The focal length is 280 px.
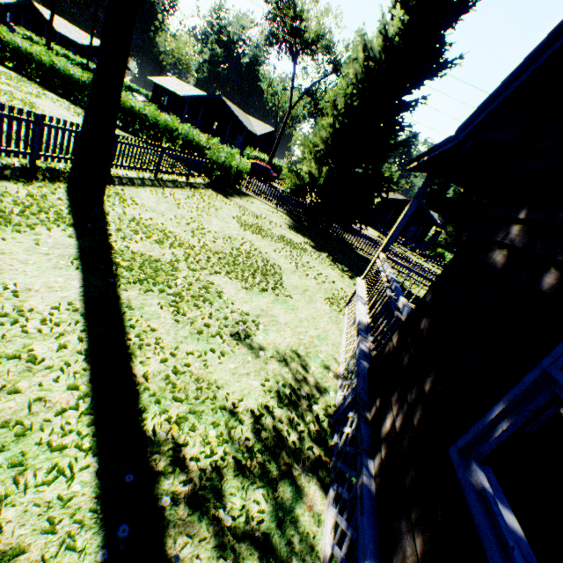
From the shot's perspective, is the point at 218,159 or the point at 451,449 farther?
the point at 218,159

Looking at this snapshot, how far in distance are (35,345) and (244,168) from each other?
17.5 metres

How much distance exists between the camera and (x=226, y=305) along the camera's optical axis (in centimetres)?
598

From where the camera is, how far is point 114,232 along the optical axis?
21.3 feet

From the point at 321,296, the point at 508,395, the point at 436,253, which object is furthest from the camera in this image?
the point at 436,253

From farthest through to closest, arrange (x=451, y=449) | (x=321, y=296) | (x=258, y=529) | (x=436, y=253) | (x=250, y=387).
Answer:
1. (x=436, y=253)
2. (x=321, y=296)
3. (x=250, y=387)
4. (x=258, y=529)
5. (x=451, y=449)

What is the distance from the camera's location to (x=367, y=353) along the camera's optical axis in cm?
459

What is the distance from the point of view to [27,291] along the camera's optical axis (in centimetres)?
397

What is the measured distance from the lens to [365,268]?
15.7m

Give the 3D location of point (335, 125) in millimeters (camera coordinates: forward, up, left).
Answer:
(16016, 8884, -3078)

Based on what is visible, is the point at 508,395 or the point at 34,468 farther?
the point at 34,468

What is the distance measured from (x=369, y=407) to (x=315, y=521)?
4.36 feet

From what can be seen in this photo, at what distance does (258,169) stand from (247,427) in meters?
30.6

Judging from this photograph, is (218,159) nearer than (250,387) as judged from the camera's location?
No

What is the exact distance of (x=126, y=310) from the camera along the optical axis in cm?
451

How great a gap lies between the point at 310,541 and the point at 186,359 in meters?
2.64

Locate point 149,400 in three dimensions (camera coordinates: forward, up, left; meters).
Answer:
(3.39, -1.43, 1.59)

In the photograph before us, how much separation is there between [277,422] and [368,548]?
2071 millimetres

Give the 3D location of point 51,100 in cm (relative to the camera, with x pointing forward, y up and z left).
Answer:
(1678, 1078, 1371)

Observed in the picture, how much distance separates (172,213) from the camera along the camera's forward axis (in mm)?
9414

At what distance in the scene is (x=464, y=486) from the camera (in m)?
1.64

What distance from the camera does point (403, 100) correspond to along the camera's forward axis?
1540 cm

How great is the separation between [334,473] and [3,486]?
327 cm
